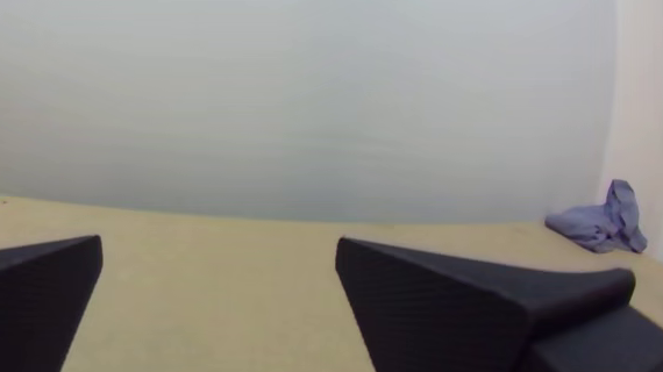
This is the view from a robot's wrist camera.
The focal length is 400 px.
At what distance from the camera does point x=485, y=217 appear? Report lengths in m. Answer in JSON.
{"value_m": 0.941}
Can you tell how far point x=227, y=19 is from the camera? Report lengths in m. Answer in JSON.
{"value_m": 0.593}
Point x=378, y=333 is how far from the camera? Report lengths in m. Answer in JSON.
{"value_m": 0.093}
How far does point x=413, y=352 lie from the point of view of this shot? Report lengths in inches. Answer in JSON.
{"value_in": 3.1}
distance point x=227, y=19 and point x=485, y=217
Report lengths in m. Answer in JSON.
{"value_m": 0.737}
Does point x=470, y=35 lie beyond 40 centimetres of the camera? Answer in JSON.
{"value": true}
